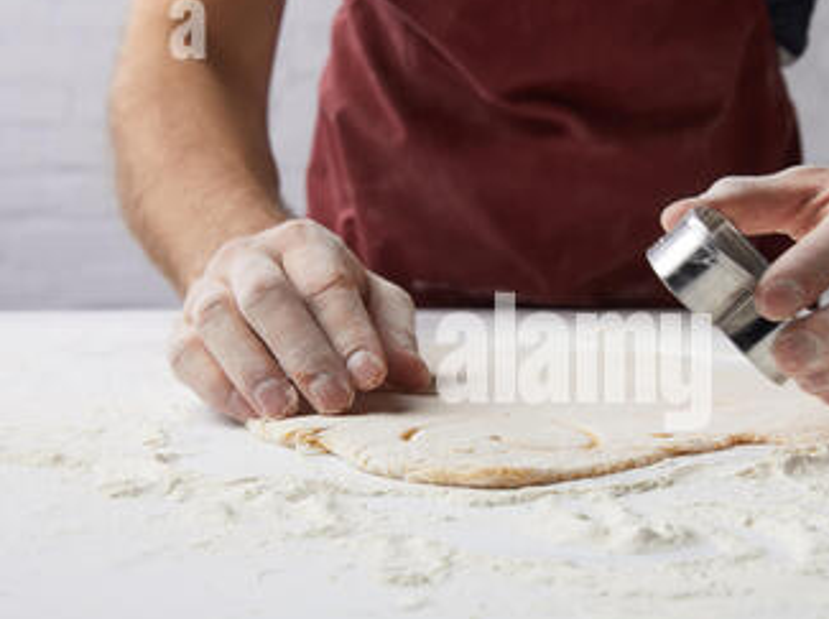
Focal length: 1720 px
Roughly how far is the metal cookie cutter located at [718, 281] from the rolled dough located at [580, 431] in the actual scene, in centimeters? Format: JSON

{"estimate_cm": 13.5}

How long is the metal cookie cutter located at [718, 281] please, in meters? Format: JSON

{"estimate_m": 0.076}

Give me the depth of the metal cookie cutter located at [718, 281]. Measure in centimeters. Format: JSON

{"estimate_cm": 69.5}

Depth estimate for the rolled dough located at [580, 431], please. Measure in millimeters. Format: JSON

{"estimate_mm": 801}

